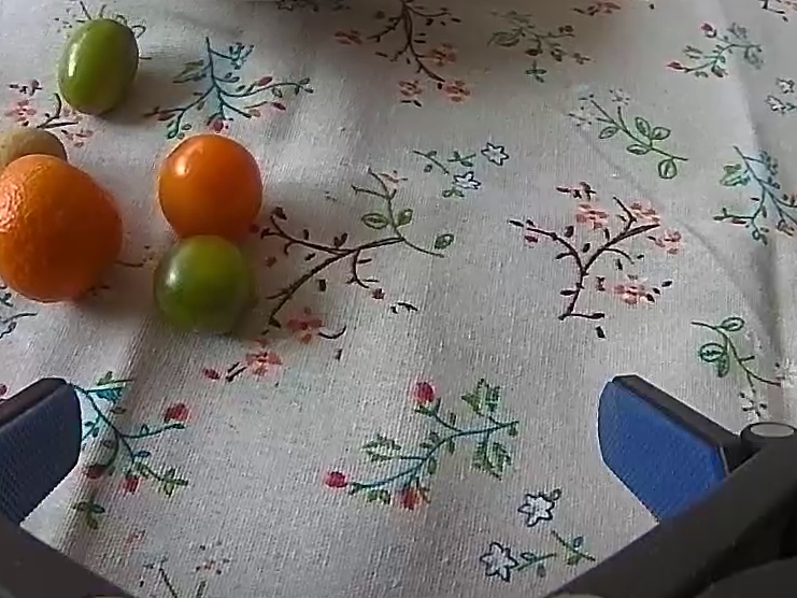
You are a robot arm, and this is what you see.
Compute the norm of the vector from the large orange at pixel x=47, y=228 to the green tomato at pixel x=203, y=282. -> 4.3 cm.
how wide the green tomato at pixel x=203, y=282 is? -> 2.7 cm.
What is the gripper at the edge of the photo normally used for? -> It is used for grasping and picking up objects.
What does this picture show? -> It shows an open gripper with blue pads over a floral cloth, with some small orange and green produce on the left.
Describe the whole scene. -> Several small round fruits or vegetables in orange and green sit toward the left on a pale cloth printed with flowers and leafy sprigs. The two blue-padded jaws of a gripper reach in from the lower left and lower right, with nothing held between them.
